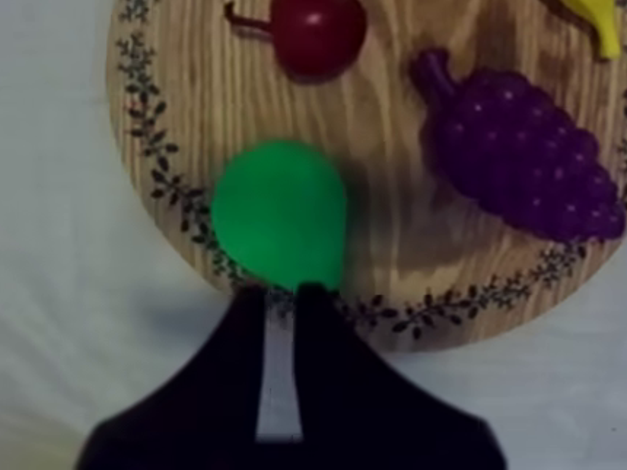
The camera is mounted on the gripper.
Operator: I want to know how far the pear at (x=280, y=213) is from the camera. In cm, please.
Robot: About 26 cm from the camera.
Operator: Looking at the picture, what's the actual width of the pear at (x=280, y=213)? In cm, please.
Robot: Roughly 7 cm.
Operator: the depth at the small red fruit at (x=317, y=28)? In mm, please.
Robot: It's 253 mm away.
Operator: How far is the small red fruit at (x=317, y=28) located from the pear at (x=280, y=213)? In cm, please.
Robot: Somewhere around 9 cm.
